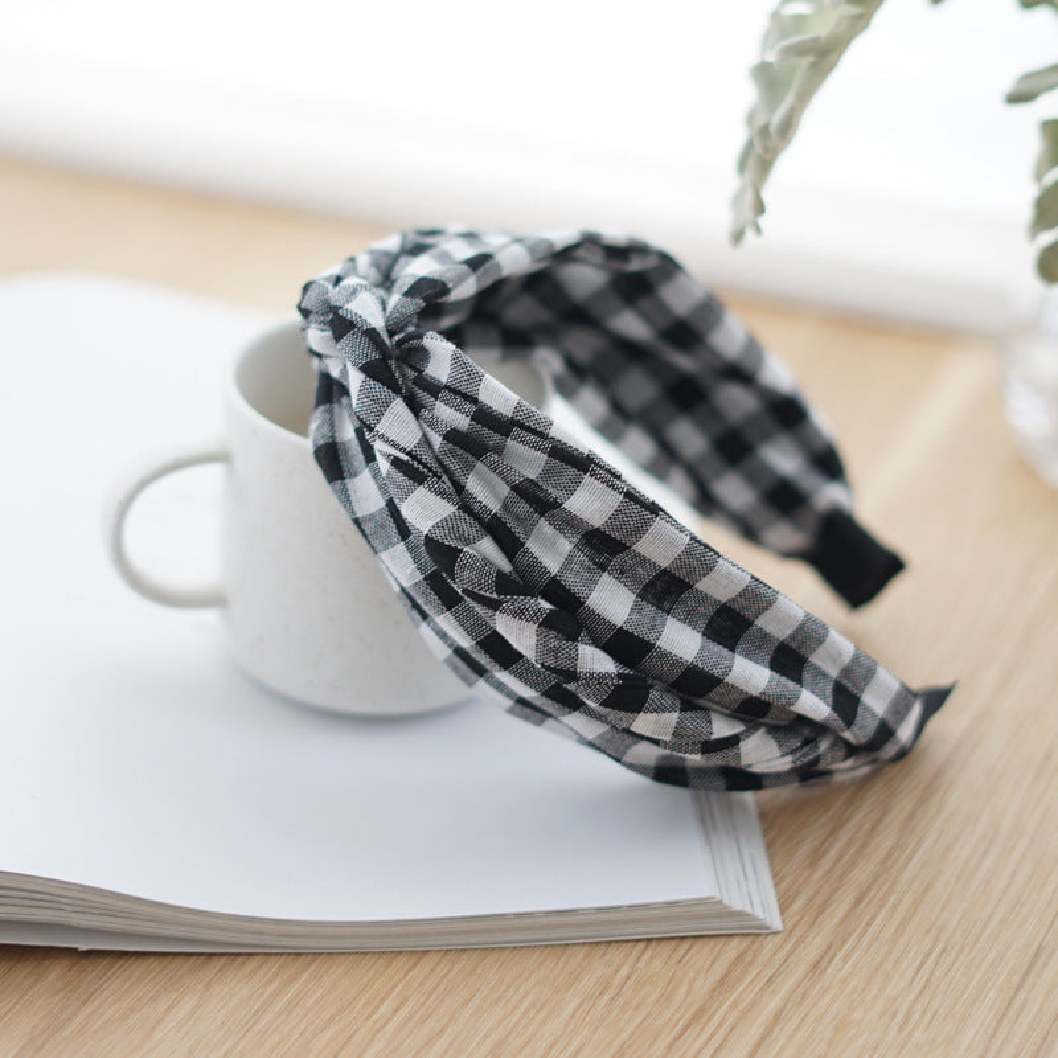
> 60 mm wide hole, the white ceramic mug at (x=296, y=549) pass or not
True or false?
False.
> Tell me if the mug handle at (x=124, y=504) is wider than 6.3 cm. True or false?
False.
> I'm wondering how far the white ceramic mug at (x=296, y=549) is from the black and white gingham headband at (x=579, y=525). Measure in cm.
7.6 cm.
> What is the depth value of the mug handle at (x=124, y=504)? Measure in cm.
50.4 cm.
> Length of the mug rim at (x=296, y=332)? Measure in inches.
3.3 in.
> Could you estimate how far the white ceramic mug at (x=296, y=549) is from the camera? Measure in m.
0.498 m.
